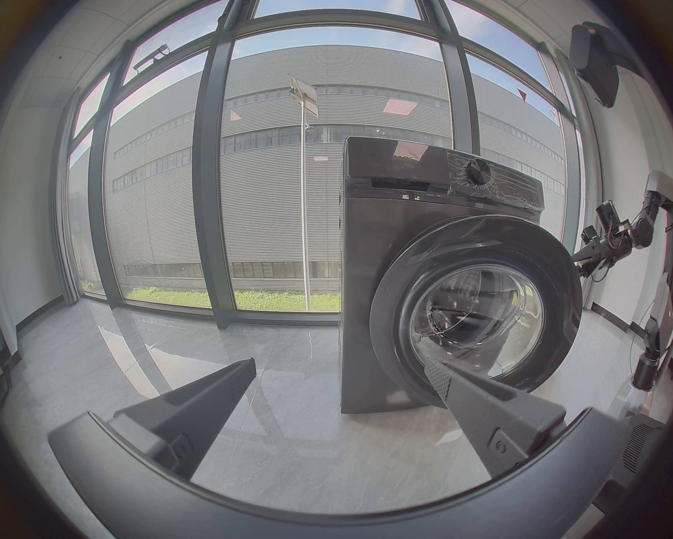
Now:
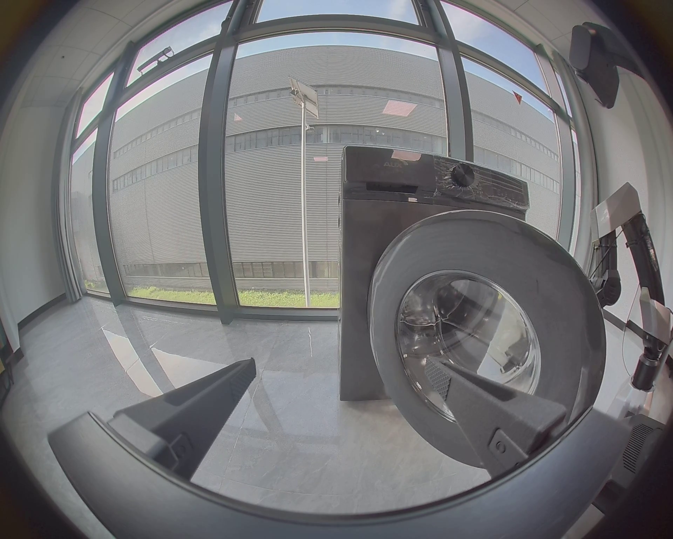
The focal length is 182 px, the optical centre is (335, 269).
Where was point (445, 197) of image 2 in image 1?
[459, 196]
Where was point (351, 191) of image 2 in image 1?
[354, 187]
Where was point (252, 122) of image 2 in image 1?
[251, 120]
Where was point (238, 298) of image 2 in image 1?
[235, 301]
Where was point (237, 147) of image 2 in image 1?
[236, 147]
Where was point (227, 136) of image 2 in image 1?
[225, 136]
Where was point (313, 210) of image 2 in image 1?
[313, 210]
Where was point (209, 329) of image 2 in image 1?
[205, 334]
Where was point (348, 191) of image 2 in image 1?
[351, 187]
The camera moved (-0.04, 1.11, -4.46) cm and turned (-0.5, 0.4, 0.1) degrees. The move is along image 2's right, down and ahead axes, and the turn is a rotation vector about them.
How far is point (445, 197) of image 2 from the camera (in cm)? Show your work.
In image 1: (459, 196)
Lens distortion: too large to triangulate
Depth by eye ~ 35.9 cm
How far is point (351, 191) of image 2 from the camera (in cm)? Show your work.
In image 1: (354, 187)
Lens distortion: small
Corrected for the turn = (354, 187) rotated by (0.5, -0.4, -0.1) degrees = (353, 185)
Parallax in y = 185 - 191 = -6 px, too small to triangulate
Depth by eye ~ 36.3 cm
